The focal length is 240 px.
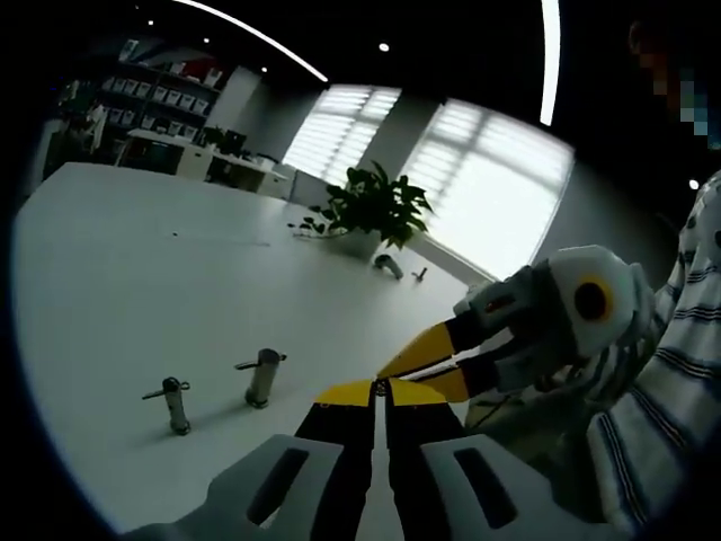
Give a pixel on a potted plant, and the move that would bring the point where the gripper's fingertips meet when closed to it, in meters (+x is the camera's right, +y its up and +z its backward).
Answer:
(373, 209), offset (-0.015, 0.310, -0.747)

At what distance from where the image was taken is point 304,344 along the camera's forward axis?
0.314 m

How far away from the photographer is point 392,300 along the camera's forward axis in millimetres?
664

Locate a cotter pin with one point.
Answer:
(249,364)

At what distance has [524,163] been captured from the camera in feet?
6.766

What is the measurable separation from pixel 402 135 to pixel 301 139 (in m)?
2.088

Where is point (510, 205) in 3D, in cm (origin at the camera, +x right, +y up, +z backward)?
(142.7, 75.5, -217.2)

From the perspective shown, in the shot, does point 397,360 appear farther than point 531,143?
No

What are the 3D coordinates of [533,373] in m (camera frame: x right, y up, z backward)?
(0.105, -0.065, -0.125)

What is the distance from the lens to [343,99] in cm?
325.3

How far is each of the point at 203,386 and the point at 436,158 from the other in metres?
2.936

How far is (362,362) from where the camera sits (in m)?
0.344

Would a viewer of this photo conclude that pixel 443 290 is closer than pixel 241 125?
Yes

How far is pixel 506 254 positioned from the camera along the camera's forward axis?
2.213 metres

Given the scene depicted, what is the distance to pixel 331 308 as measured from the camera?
1.480 feet

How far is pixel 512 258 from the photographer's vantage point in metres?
2.188

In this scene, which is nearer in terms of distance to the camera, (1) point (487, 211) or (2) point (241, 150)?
(1) point (487, 211)

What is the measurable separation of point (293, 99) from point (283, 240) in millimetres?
5106

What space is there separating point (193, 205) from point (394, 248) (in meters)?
1.251
